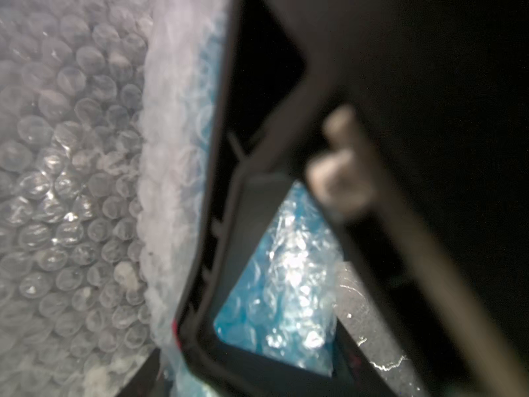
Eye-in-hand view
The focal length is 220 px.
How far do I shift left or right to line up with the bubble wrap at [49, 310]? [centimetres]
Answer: 8.8 centimetres to the left
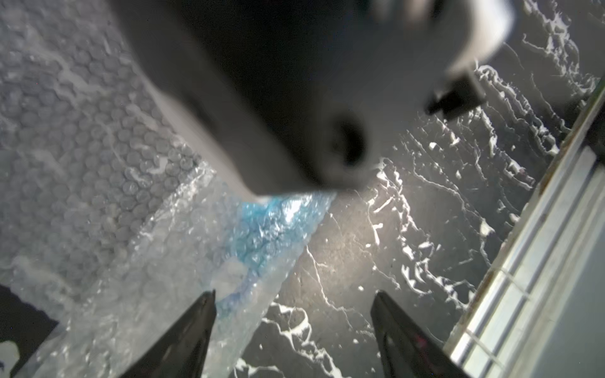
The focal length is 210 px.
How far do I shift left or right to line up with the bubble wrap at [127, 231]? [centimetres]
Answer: 12.9 centimetres to the left
